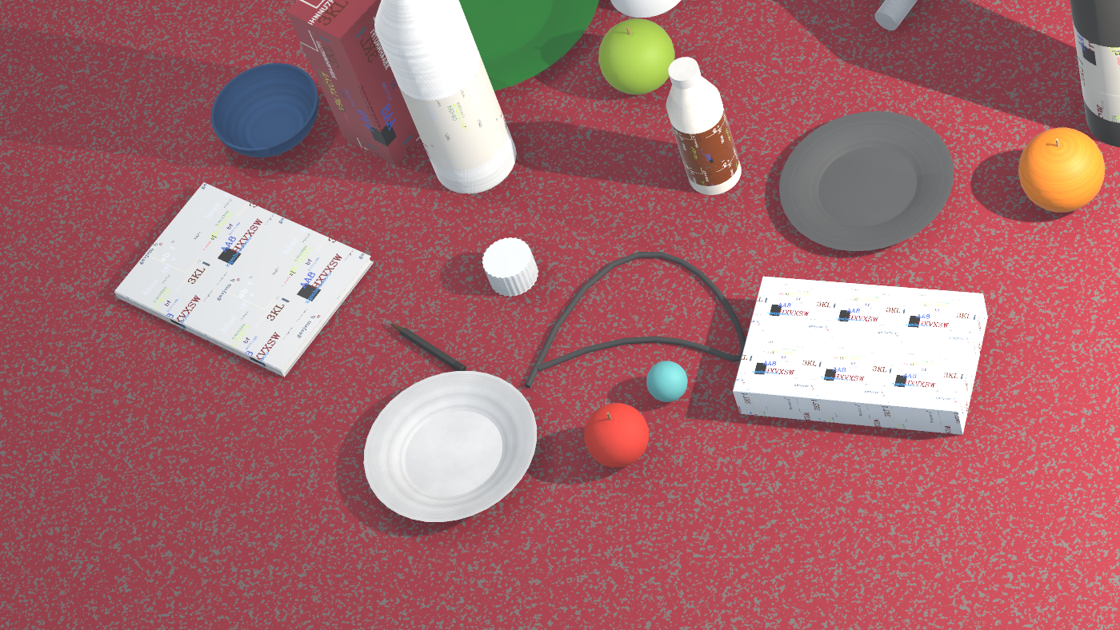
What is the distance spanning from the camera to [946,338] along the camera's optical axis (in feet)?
9.227

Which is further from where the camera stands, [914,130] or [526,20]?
[526,20]

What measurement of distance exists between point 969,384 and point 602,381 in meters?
0.363

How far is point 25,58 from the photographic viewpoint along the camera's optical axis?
3363 millimetres

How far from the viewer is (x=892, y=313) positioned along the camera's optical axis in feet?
9.326

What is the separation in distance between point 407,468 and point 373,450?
0.128 ft

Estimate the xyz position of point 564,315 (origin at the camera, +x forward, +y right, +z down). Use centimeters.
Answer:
(297.5, 0.4, 0.0)

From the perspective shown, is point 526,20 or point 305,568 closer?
point 305,568

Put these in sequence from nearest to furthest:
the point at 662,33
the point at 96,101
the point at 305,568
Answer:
the point at 305,568
the point at 662,33
the point at 96,101

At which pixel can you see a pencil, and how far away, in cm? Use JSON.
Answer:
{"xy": [429, 348], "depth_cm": 298.6}

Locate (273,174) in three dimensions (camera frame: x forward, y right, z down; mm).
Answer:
(3178, -306, -150)

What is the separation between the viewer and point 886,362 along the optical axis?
2812mm

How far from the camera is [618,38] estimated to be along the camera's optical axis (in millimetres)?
3081

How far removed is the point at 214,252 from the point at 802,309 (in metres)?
0.647

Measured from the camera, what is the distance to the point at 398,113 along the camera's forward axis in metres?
3.111

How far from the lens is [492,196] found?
121.75 inches

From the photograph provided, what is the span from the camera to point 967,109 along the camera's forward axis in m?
3.017

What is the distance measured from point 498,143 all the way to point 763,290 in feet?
1.144

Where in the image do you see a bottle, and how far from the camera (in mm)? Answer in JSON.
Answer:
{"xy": [702, 129], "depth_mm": 2944}
